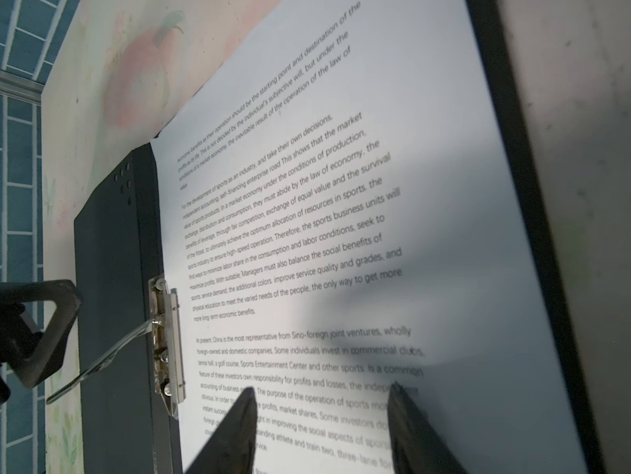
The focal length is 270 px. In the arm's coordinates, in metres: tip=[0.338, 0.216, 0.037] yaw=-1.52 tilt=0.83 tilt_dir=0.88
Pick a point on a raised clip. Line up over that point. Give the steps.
Raised clip: pixel (166, 340)
Going straight down, the gripper lands at: (346, 378)
Offset right in the picture: about -0.148 m
Offset up in the picture: about -0.008 m, after correcting for the viewing angle (in raw pixels, the point is above the landing spot)
Picture right, in the arm's axes = (cos(yaw), sin(yaw)) = (cos(-1.52), sin(-1.52)) = (0.051, -0.999)
Picture up, in the arm's axes = (-sin(yaw), cos(yaw)) = (0.999, 0.051)
Move = offset right * picture right + offset up * picture up = -0.148 * (0.051, -0.999) + (-0.008) * (0.999, 0.051) = (-0.016, 0.147) m
Goal = tip + move = (0.338, 0.216) + (-0.016, 0.147) = (0.322, 0.363) m
Distance to move = sqrt((-0.016)^2 + 0.147^2) = 0.148 m
Lined up before moving (within 0.02 m)? 0.148 >= 0.02, so no
